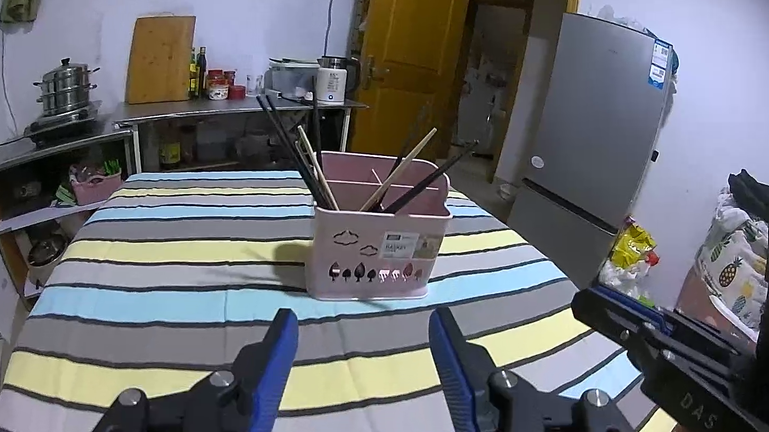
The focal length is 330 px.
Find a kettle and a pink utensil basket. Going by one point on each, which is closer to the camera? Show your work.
Kettle: pixel (332, 76), depth: about 138.6 cm
Pink utensil basket: pixel (364, 256), depth: about 34.1 cm
Depths: 34.1 < 138.6
Closer to the camera: pink utensil basket
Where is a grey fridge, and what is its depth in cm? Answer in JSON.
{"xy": [591, 153], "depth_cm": 99.2}
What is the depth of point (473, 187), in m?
2.931
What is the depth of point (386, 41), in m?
1.564
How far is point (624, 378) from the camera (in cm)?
27.3
